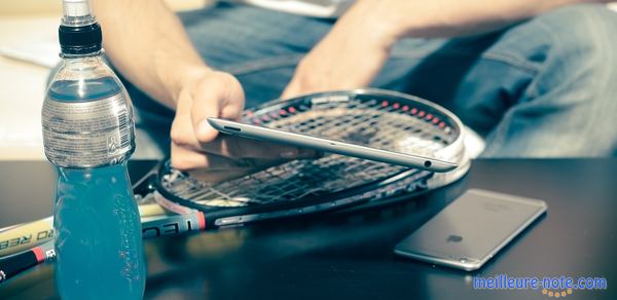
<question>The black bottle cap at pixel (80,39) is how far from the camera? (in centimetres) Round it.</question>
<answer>98 centimetres</answer>
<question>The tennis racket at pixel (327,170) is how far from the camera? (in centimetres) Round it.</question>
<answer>130 centimetres</answer>
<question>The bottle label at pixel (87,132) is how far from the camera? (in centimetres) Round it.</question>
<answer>99 centimetres</answer>
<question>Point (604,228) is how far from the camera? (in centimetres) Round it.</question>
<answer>119 centimetres</answer>
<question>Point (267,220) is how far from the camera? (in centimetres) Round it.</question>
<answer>121 centimetres</answer>
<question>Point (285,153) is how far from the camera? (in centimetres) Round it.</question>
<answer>125 centimetres</answer>
